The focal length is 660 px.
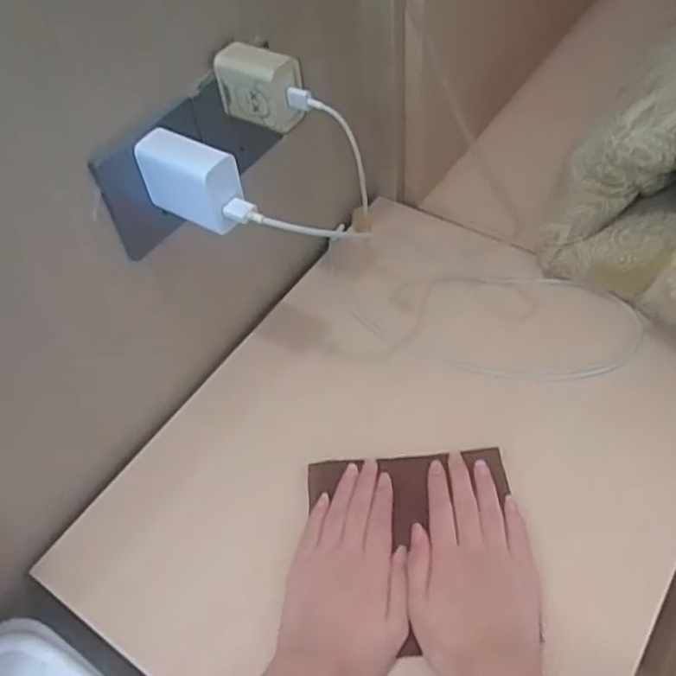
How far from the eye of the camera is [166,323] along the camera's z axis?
1.695ft

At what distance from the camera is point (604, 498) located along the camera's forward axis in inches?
20.22

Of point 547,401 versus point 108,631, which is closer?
point 108,631

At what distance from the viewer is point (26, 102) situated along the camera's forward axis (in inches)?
14.43

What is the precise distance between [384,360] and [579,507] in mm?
203

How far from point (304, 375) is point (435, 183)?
0.291 meters

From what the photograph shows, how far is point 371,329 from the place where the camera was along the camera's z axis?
61.7 centimetres

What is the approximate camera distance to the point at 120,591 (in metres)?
0.481

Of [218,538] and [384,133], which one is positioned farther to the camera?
[384,133]

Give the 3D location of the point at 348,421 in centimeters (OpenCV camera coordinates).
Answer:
(0.9, 7.2, 56.6)

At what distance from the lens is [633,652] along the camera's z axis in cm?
43.6

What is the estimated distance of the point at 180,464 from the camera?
0.535 meters

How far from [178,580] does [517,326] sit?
0.359 m

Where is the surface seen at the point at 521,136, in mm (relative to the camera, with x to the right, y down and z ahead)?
(203, -224, 729)

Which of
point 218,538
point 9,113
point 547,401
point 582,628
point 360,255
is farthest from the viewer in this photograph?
point 360,255

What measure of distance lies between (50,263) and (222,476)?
0.215 metres

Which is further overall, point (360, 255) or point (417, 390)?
point (360, 255)

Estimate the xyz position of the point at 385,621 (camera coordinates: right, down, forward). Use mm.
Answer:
(31, 186, 431)

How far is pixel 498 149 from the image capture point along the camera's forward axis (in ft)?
2.402

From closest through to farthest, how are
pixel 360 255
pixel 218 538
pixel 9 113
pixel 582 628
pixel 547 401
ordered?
pixel 9 113
pixel 582 628
pixel 218 538
pixel 547 401
pixel 360 255

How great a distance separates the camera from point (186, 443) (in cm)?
54.8

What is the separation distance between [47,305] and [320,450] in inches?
9.51

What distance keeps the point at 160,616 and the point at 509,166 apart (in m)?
0.552
